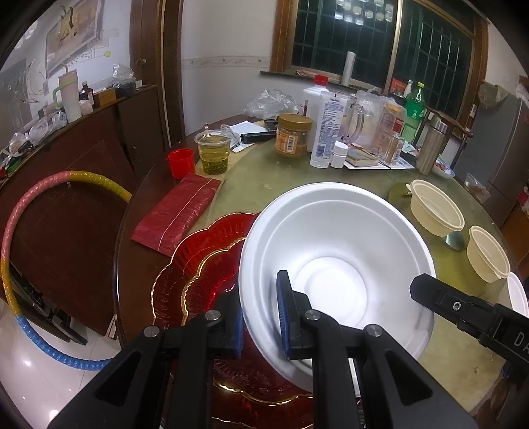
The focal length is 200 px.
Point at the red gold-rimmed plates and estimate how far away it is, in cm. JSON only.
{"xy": [202, 264], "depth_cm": 18.4}
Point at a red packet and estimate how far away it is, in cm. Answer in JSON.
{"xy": [179, 211], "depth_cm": 29.3}
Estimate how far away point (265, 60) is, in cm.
117.7
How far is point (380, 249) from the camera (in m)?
0.136
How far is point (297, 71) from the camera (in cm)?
118.6
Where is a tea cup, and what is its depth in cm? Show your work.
Location: (213, 152)
Edges: (198, 154), (230, 149)
Apparent span = sqrt((230 - 198)**2 + (154 - 149)**2) = 32 px
Real span ~ 6.1 cm
Depth = focal length * real span / apparent span = 200 * 6.1 / 32 = 38.1 cm
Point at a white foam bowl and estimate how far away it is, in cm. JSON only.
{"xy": [334, 251], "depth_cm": 14.9}
